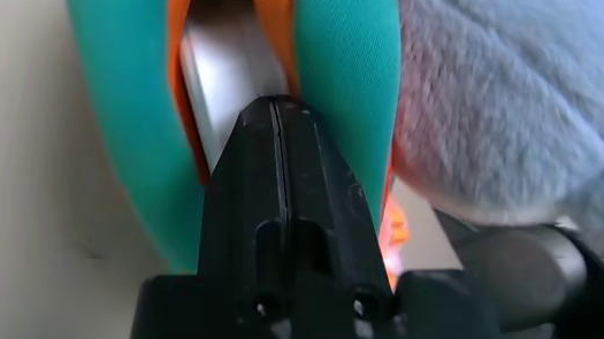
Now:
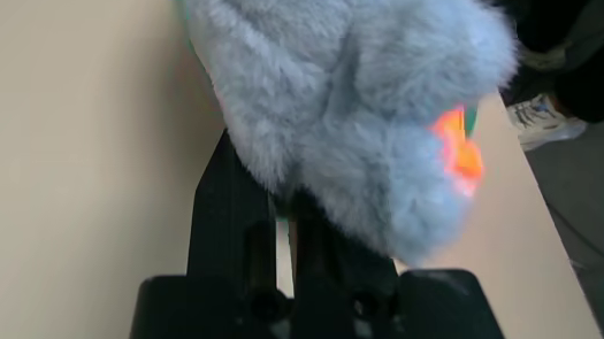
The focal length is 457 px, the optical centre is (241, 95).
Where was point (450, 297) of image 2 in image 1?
on the gripper
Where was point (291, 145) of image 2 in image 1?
moved
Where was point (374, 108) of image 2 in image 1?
moved
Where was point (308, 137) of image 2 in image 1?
moved
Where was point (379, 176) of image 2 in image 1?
moved
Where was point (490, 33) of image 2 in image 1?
moved
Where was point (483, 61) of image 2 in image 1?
moved
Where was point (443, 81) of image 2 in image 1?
moved
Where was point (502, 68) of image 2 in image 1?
moved
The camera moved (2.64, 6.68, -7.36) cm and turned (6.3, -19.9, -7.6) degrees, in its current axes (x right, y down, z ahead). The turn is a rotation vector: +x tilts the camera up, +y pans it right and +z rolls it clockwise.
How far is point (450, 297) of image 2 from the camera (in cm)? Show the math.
Match in image 1: it moves with the camera, so can't triangulate
Depth by eye ≈ 6.3 cm
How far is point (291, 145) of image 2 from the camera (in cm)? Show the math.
Match in image 1: it moved, so can't triangulate
Depth by eye ≈ 8.6 cm
